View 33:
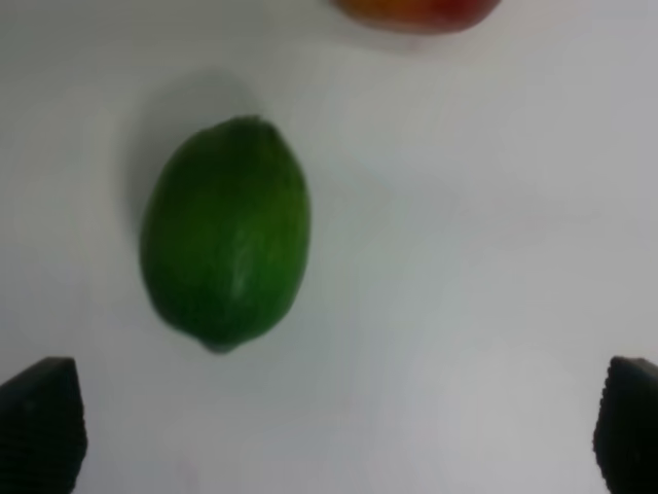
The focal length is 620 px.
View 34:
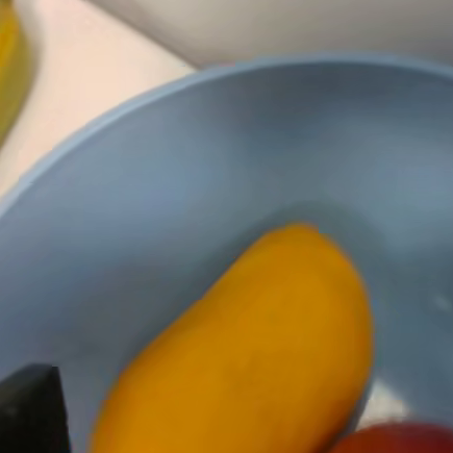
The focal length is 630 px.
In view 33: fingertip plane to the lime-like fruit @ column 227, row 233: 9 centimetres.
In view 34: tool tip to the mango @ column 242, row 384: 5 centimetres.
